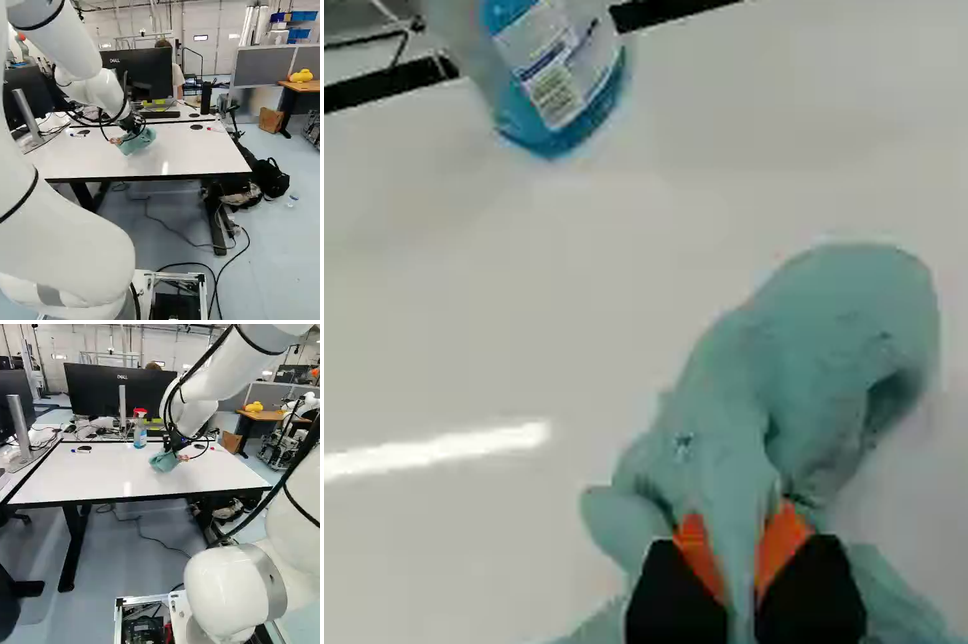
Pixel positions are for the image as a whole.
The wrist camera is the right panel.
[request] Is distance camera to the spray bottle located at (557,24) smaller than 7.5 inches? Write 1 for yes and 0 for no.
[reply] 0
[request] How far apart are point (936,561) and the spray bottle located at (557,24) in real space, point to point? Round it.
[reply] 15 inches
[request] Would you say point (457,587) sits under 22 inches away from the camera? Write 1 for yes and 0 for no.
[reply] 1
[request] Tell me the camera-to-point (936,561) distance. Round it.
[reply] 11 inches
